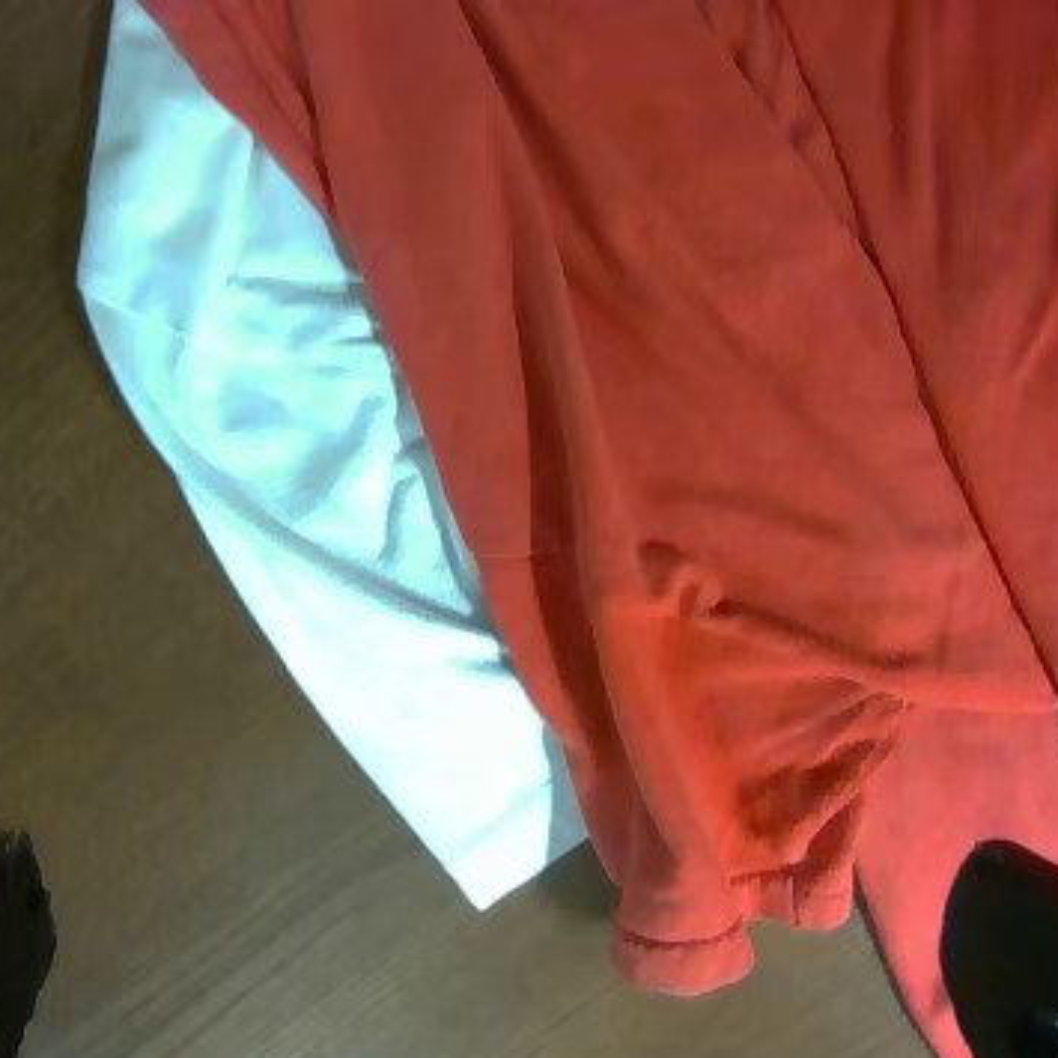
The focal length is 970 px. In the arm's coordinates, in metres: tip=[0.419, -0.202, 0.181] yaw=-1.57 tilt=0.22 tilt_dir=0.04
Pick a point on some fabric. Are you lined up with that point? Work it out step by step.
Fabric: at (242, 347)
Spot straight below the gripper: (503, 534)
Offset right in the picture ≈ -0.072 m
Offset up in the picture ≈ 0.049 m
Picture right, in the arm's axes = (cos(yaw), sin(yaw)) = (cos(-1.57), sin(-1.57)) = (0.001, -1.000)
Picture up, in the arm's axes = (-sin(yaw), cos(yaw)) = (1.000, 0.001)
Move = offset right · picture right + offset up · picture up = -0.072 · (0.001, -1.000) + 0.049 · (1.000, 0.001) = (0.049, 0.072) m
Target = tip + move = (0.419, -0.202) + (0.049, 0.072) = (0.468, -0.130) m
Distance to move = √(0.049² + 0.072²) = 0.087 m
Lined up (within 0.02 m)? 0.087 ≥ 0.02, so no
